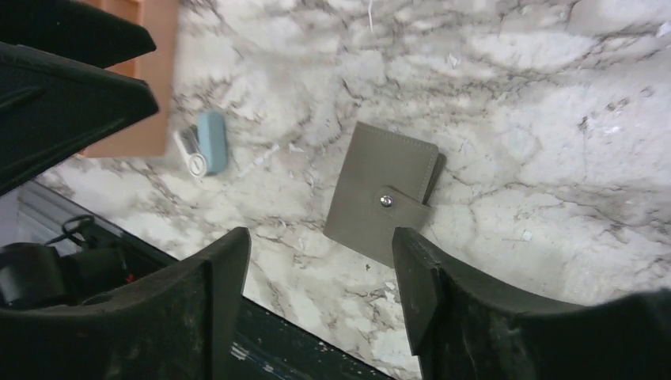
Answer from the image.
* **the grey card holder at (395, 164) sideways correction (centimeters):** 5 to the right
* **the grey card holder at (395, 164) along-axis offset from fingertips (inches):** 4
